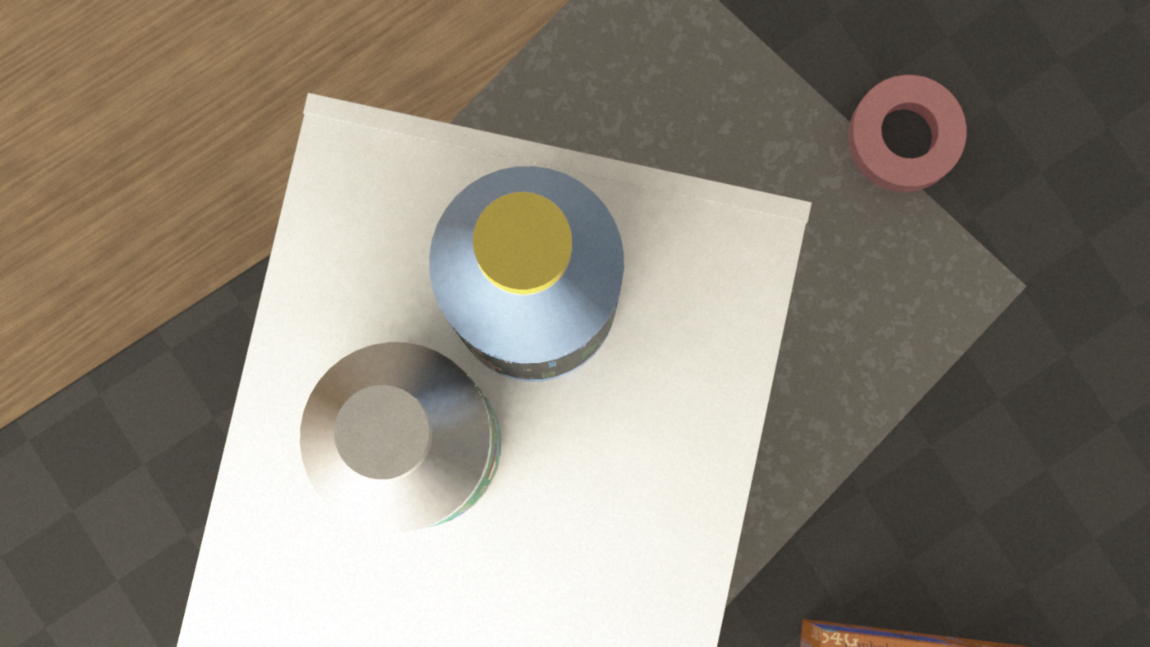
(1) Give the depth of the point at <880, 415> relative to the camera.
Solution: About 39.7 in
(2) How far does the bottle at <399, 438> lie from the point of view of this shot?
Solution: About 22.4 in
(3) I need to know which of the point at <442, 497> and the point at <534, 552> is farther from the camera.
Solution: The point at <534, 552>
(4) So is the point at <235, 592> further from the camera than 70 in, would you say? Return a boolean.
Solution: False
